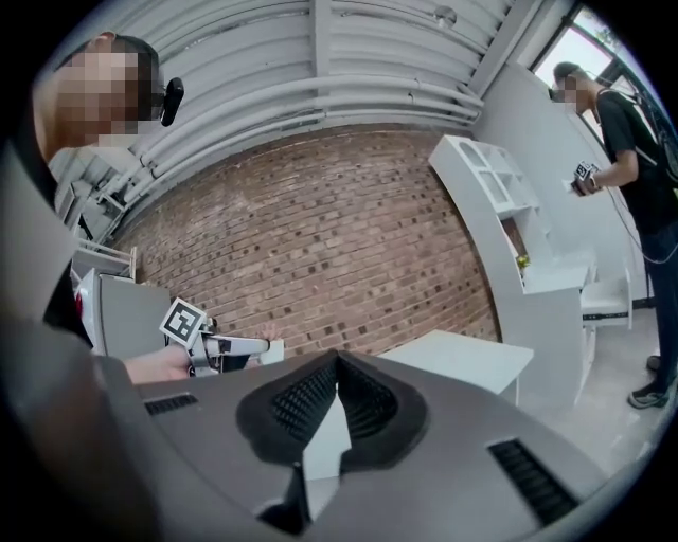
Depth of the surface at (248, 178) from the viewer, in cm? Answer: I'd estimate 99.0 cm.
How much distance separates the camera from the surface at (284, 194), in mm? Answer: Depth: 974 mm.
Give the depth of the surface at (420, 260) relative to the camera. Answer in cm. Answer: Around 94.2 cm.
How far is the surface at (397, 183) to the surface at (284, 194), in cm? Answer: roughly 80.5 cm
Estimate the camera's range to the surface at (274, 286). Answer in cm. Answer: It's 86.7 cm away.
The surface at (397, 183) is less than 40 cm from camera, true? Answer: No.
